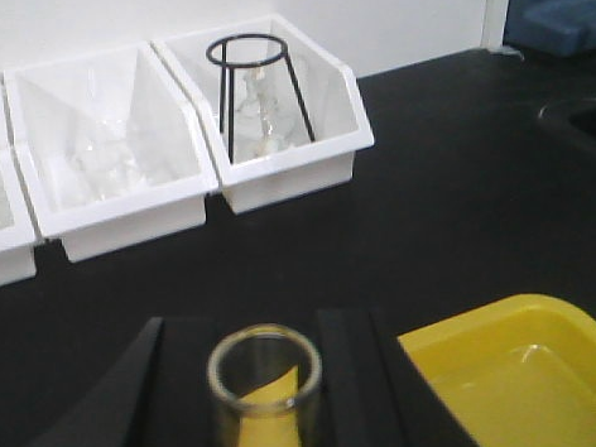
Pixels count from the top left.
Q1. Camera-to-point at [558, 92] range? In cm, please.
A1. Estimated at 77.2 centimeters.

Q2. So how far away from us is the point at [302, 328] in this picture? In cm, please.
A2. I'd say 48.6 centimeters.

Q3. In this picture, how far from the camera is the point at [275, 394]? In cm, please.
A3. That's 10.1 centimeters.

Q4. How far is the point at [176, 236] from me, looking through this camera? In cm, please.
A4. I'd say 58.3 centimeters.

